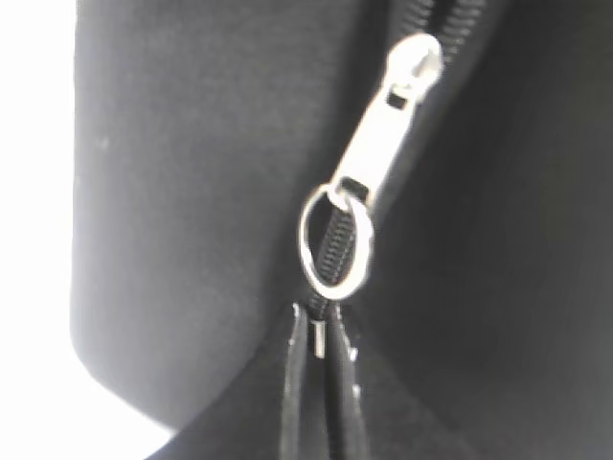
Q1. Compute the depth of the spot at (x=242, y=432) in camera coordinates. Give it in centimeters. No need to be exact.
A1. Roughly 7 cm.

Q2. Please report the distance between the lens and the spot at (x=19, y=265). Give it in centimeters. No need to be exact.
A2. Roughly 18 cm.

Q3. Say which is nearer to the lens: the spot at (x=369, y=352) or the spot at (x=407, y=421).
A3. The spot at (x=407, y=421).

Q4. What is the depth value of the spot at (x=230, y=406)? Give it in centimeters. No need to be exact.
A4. Roughly 7 cm.

